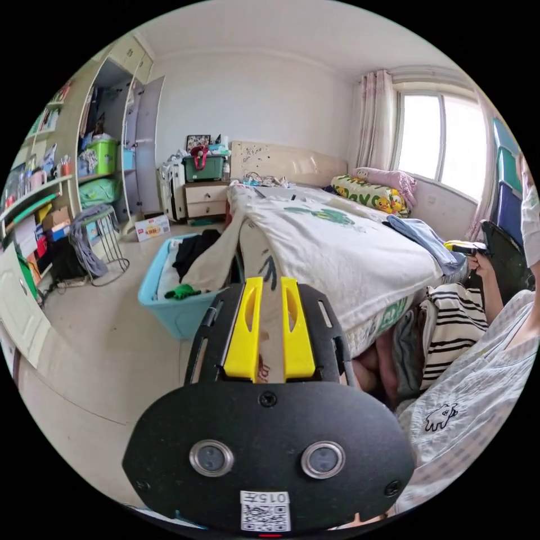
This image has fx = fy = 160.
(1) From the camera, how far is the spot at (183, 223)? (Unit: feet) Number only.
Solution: 8.1
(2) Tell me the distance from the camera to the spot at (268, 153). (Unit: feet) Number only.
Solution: 8.7
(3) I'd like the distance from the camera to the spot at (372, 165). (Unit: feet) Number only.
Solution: 8.3
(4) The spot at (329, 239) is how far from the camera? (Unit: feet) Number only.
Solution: 1.7
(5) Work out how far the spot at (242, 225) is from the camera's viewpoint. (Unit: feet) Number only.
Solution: 2.4
